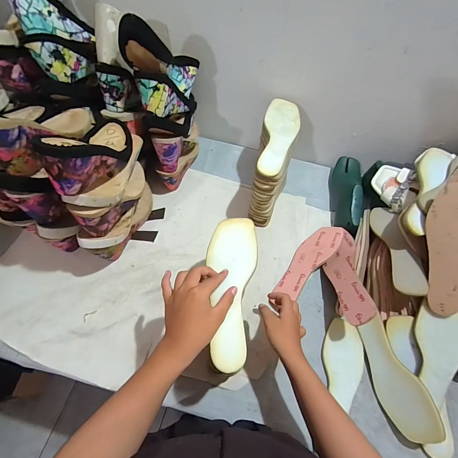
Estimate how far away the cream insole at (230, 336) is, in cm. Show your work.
Endpoints: (230, 218), (230, 374)
Physical size ≈ 24.1 cm
Size in pixels = 374 − 218 = 156 px
Focal length ≈ 270 px
Depth = focal length × physical size ÷ size in pixels = 270 × 24.1 ÷ 156 = 41.7 cm
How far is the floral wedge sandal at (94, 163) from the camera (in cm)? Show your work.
Endpoints: (32, 145), (142, 145)
Physical size ≈ 19.3 cm
Size in pixels = 142 − 32 = 110 px
Depth = focal length × physical size ÷ size in pixels = 270 × 19.3 ÷ 110 = 47.4 cm
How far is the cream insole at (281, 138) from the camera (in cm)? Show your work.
Endpoints: (286, 100), (273, 177)
Physical size ≈ 17.6 cm
Size in pixels = √((286 − 273)² + (177 − 100)²) = 78 px
Depth = focal length × physical size ÷ size in pixels = 270 × 17.6 ÷ 78 = 60.9 cm
